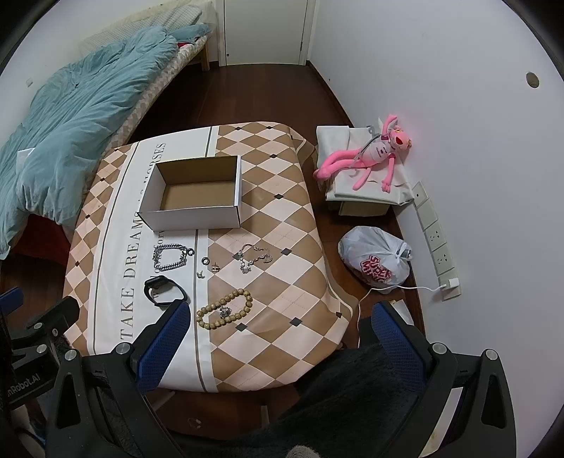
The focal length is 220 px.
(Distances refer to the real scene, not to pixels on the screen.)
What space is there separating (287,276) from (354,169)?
664 millimetres

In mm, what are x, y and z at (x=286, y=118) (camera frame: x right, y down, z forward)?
(36, -788, 1263)

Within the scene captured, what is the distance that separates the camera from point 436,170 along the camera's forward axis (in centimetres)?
57.7

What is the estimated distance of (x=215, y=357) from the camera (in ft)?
0.94

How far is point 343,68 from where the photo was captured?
42.96 inches

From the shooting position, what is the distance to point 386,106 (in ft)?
2.54

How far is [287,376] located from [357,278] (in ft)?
1.98

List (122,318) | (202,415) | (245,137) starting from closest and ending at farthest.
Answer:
(122,318) → (245,137) → (202,415)

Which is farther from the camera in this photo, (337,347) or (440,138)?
(440,138)

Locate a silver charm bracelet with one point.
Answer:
(254, 257)

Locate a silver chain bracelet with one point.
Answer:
[170,259]

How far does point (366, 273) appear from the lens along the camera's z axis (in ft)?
2.22

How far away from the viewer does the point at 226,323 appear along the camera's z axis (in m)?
0.31

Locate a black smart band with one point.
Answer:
(164, 286)

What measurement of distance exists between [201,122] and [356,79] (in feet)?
3.29

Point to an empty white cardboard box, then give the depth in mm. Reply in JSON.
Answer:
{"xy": [192, 213], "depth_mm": 330}

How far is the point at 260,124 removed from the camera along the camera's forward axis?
0.53 meters

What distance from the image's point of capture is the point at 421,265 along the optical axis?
70.2 centimetres

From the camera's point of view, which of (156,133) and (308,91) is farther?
(308,91)

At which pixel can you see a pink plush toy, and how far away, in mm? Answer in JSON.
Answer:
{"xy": [366, 155], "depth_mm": 789}

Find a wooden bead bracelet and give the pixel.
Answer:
(224, 309)

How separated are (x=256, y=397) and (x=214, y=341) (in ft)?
1.63

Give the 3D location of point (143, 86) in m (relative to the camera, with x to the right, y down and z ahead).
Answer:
(-0.565, -0.631, 0.593)
